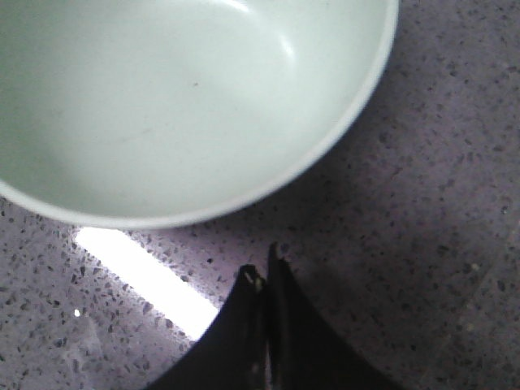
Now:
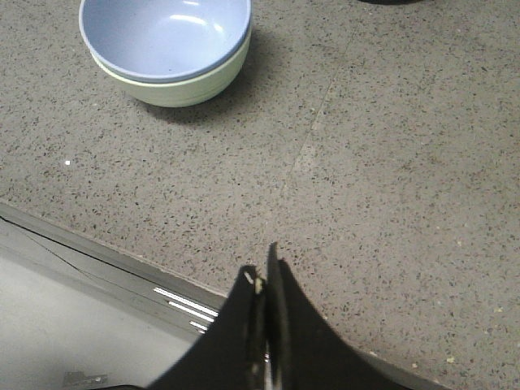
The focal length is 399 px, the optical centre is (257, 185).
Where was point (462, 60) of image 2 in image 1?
out of view
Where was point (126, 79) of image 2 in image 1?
out of view
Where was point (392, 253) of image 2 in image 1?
out of view
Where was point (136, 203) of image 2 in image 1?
out of view
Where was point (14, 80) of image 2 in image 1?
out of view
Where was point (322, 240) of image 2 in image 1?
out of view
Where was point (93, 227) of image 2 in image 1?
out of view
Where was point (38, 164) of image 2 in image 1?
out of view
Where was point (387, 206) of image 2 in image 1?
out of view
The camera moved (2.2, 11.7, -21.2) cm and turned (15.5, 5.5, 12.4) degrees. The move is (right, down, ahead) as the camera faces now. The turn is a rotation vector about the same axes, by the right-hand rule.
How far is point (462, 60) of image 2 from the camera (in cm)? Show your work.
Same point in image 1: out of view, so can't triangulate
Depth ≈ 36.9 cm
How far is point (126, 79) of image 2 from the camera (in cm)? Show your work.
Same point in image 1: out of view, so can't triangulate
Depth ≈ 30.0 cm
